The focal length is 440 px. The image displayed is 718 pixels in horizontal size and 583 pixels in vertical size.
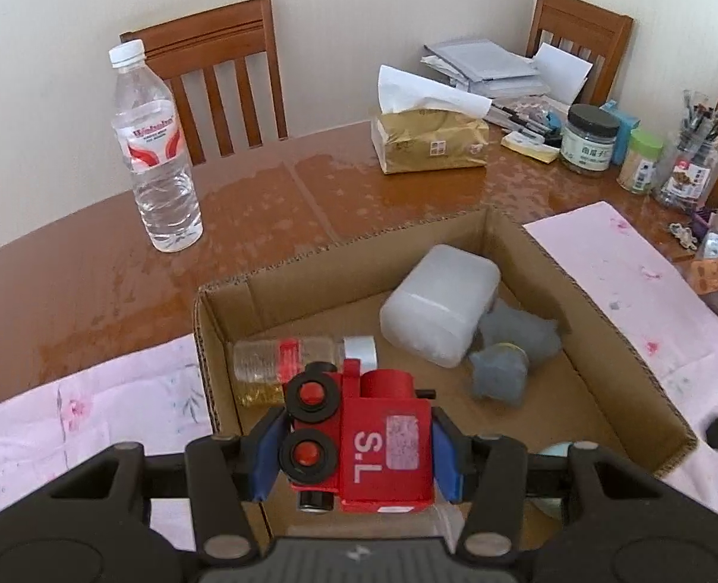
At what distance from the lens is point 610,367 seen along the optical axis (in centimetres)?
26.3

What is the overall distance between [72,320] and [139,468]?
38.6cm

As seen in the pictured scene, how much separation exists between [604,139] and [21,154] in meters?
1.313

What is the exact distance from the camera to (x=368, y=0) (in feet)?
3.531

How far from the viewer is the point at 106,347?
1.173ft

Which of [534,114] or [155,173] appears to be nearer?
[155,173]

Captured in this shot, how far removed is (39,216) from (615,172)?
1392 mm

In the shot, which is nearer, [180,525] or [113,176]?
[180,525]

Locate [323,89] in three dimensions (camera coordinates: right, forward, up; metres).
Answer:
(-0.104, 1.219, 0.601)

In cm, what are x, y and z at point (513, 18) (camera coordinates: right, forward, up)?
(54.1, 127.8, 96.6)

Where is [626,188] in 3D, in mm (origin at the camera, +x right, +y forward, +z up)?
(352, 499, 140)

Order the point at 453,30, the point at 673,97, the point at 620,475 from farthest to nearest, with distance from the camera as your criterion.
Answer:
the point at 453,30 > the point at 673,97 > the point at 620,475

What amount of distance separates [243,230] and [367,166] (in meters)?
0.180

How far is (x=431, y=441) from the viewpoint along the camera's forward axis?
5.18 inches

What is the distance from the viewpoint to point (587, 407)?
0.919 feet

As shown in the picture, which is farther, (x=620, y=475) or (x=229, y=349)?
(x=229, y=349)

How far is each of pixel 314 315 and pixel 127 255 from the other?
0.247 metres

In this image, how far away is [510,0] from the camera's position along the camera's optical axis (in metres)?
1.225

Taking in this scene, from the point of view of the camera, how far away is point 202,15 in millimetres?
886

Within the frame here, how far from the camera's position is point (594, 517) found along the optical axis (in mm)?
60

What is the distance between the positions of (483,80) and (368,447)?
3.736 ft

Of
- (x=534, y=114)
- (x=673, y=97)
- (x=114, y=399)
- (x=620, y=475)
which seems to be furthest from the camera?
(x=673, y=97)

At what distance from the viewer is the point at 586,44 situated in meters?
1.082
